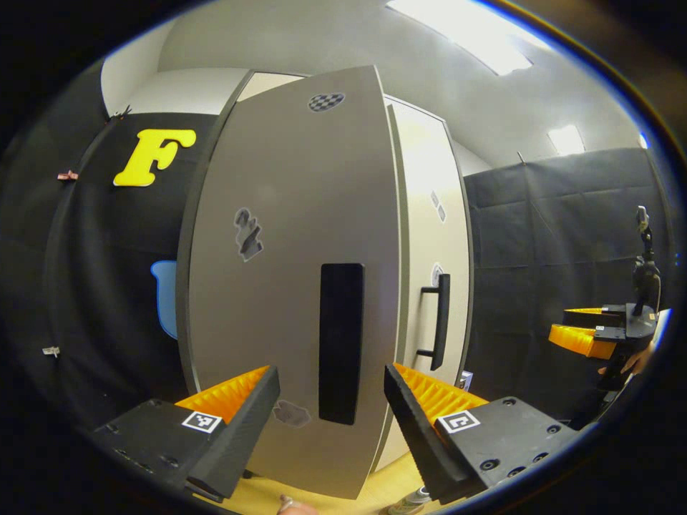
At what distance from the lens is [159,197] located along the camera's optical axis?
1.874 feet

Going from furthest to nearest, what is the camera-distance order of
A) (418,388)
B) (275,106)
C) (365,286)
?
(275,106) → (365,286) → (418,388)

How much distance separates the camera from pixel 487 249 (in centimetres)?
109.1

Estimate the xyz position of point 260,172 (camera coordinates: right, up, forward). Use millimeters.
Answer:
(-91, 110, 229)

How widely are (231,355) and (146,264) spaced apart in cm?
61.8

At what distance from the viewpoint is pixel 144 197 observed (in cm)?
53.5

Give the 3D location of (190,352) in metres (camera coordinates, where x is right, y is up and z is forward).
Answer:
(-0.202, -0.145, 0.230)

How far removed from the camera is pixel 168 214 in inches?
23.26

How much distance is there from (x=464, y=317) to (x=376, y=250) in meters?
0.325

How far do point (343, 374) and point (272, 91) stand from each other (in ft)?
1.422

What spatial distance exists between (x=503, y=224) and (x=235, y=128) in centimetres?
129.6

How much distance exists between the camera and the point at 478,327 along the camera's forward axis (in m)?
1.066

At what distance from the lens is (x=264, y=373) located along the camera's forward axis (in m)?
0.126

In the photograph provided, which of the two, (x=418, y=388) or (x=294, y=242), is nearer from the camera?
(x=418, y=388)

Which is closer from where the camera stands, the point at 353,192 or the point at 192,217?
the point at 353,192

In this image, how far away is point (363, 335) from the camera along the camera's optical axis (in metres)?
0.168

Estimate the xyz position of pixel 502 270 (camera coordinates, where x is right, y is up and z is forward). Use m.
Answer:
(0.861, -0.077, 1.020)

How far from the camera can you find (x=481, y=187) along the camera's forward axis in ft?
3.657

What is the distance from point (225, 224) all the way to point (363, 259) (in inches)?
6.60

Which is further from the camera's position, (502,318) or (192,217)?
(502,318)

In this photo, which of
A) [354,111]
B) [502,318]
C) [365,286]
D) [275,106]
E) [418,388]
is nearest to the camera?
[418,388]

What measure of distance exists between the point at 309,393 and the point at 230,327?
0.114 meters

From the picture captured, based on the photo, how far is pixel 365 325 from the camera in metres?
0.169
